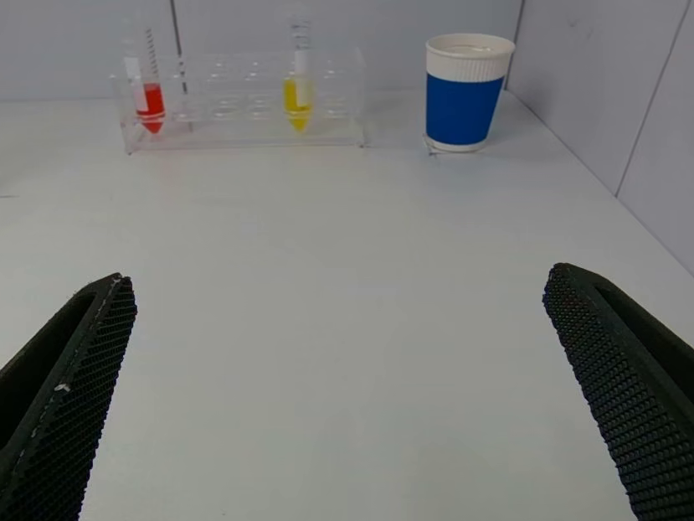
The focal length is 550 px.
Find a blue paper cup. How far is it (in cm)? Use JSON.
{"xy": [466, 55], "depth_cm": 45.7}
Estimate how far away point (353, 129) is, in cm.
54.1
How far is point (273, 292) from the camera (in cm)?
35.3
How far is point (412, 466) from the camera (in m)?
0.246
